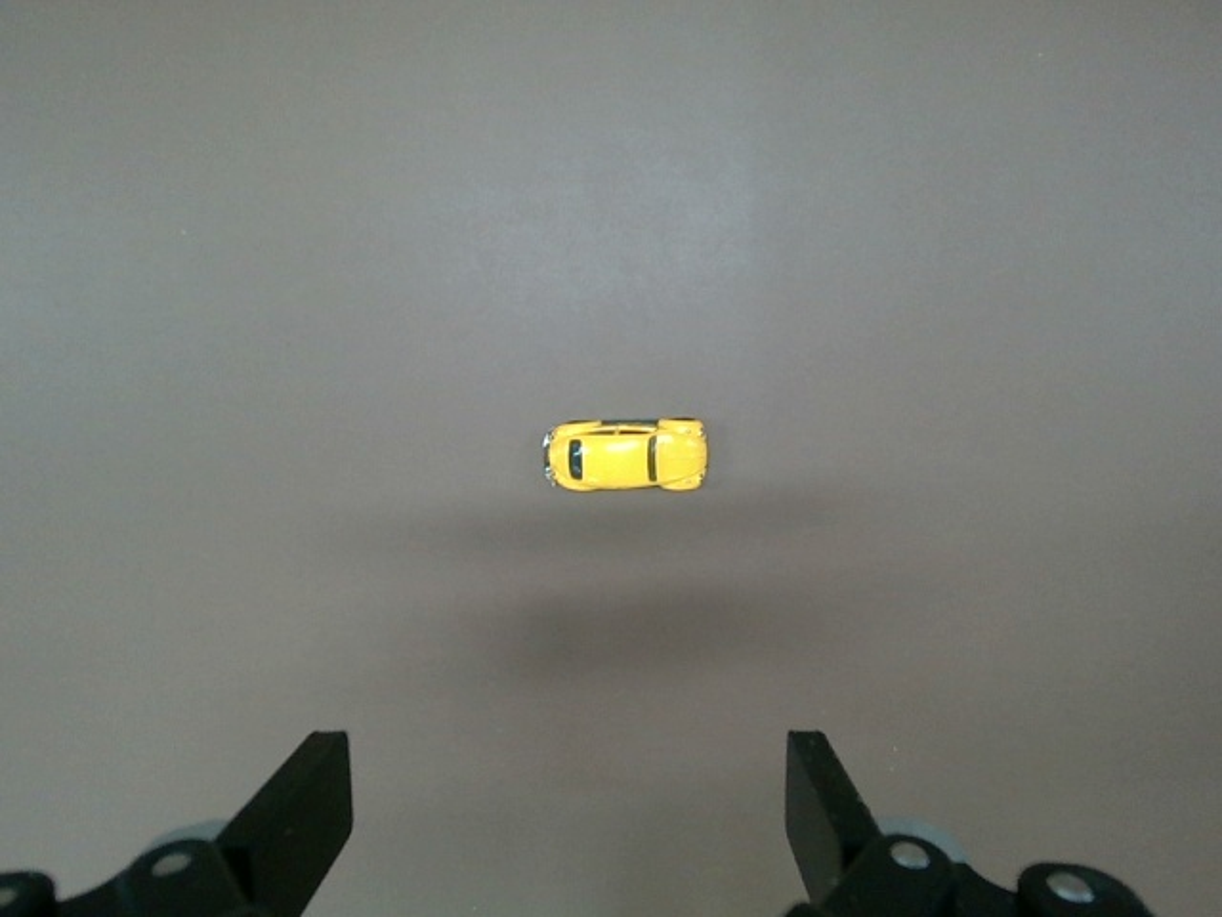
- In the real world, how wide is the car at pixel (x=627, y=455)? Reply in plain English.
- Around 4.4 cm across.
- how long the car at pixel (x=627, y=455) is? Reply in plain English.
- That's around 10.7 cm.
